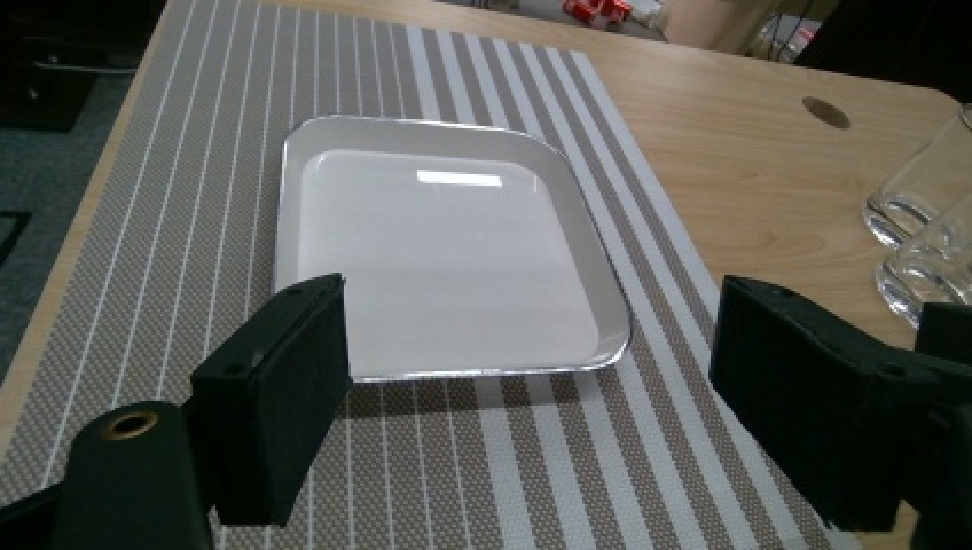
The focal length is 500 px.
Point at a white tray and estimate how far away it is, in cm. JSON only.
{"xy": [434, 209], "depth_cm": 25.9}
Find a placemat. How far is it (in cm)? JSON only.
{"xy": [606, 459], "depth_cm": 19.8}
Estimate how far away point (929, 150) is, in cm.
32.2
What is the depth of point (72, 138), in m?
1.045
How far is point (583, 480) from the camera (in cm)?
19.1
